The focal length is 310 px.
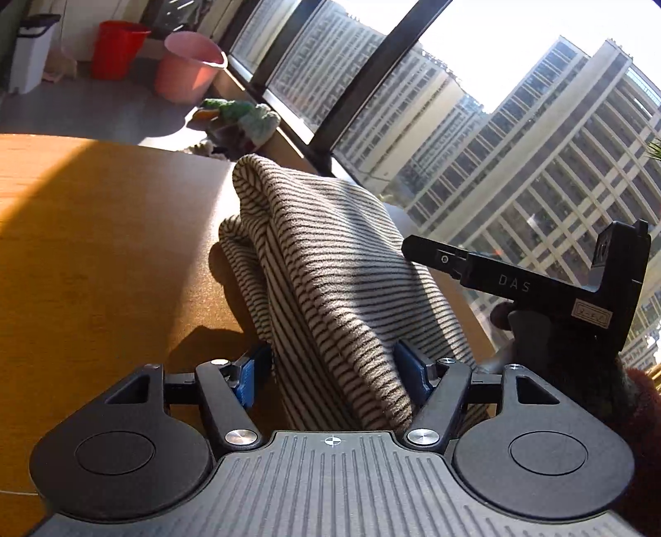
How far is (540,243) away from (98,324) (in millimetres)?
1050

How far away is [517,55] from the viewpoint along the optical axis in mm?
713

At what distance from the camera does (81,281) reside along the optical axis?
13.2cm

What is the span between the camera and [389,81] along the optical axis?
1048 mm

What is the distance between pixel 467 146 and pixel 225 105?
1.135m

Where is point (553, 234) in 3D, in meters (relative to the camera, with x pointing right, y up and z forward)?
(0.698, 0.119, 0.772)

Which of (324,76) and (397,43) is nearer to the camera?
(397,43)

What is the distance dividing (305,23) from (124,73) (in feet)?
3.573

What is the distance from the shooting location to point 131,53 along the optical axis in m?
1.115

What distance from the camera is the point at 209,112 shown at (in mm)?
1328

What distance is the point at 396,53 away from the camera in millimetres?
963

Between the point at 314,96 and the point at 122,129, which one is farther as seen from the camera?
the point at 314,96

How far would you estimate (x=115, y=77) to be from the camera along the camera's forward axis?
116.6cm

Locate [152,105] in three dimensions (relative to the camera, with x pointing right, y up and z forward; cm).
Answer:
(-92.7, 86.9, 121.9)

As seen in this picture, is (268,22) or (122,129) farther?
(268,22)

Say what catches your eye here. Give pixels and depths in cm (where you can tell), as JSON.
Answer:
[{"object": "wooden table", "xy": [91, 231], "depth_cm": 15.2}, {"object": "striped white-and-dark garment", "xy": [330, 264]}]

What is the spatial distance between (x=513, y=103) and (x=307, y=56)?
1.041m

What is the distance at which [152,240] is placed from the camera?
17.8cm
